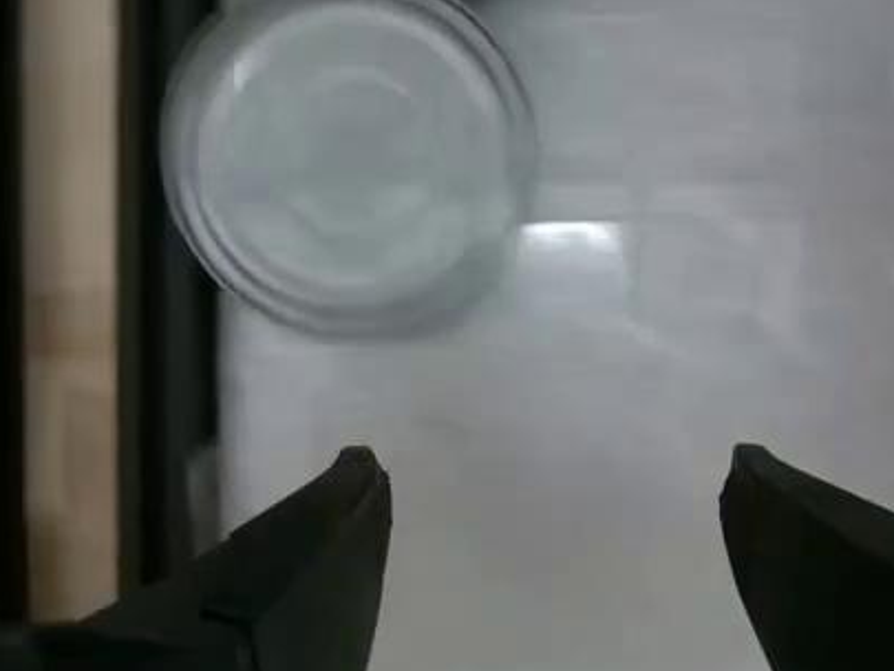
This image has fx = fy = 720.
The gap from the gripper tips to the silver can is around 4.8 inches.
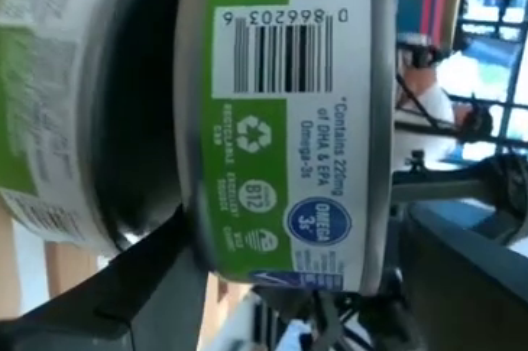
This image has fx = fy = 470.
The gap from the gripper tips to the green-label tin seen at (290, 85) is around 1.7 inches.
